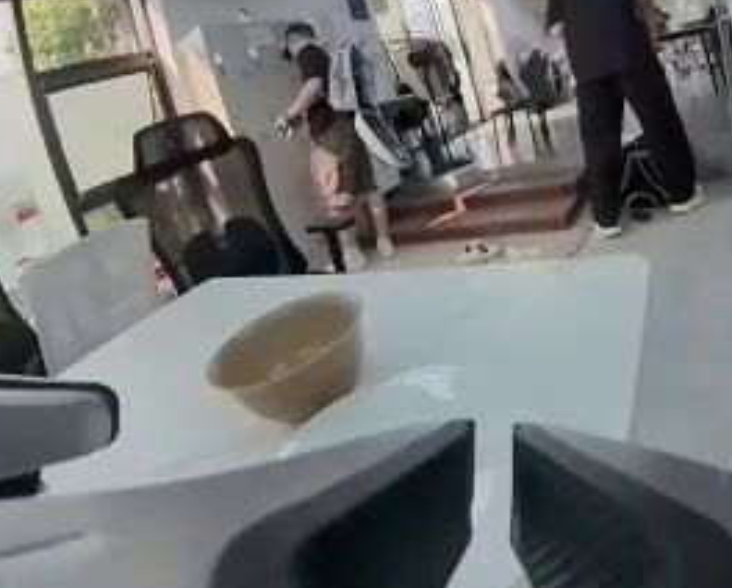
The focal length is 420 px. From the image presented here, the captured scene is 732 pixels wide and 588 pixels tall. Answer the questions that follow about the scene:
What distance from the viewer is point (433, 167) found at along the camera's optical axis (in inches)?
168.23

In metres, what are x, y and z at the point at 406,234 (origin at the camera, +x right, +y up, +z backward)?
(0.277, 0.421, -2.979)

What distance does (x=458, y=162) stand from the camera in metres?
3.892

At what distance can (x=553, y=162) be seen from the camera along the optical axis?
2860 mm

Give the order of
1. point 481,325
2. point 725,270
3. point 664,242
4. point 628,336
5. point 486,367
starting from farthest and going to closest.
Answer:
point 664,242
point 725,270
point 481,325
point 486,367
point 628,336

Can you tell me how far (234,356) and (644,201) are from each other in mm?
2386

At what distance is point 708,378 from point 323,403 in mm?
1199

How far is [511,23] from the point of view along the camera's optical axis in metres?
4.953

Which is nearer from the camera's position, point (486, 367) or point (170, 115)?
point (486, 367)

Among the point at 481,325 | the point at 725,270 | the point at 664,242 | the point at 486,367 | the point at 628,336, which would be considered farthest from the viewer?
the point at 664,242

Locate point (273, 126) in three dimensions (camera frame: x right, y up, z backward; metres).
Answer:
(-0.692, 1.143, -2.867)

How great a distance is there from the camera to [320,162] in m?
2.690

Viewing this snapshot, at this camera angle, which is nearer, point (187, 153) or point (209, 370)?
point (209, 370)

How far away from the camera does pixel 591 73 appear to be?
5.263 feet

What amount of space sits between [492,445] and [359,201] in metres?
2.742

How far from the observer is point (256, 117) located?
2.777 m

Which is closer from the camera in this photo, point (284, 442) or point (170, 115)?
point (284, 442)

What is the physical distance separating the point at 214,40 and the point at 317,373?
298.2cm

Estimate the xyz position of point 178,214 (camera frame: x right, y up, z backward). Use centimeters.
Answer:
(-65.3, 25.2, -145.6)

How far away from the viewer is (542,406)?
0.211m

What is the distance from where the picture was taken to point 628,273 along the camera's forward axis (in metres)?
0.278

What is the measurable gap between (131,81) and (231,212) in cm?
223.6

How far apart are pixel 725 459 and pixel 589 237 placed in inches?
59.69
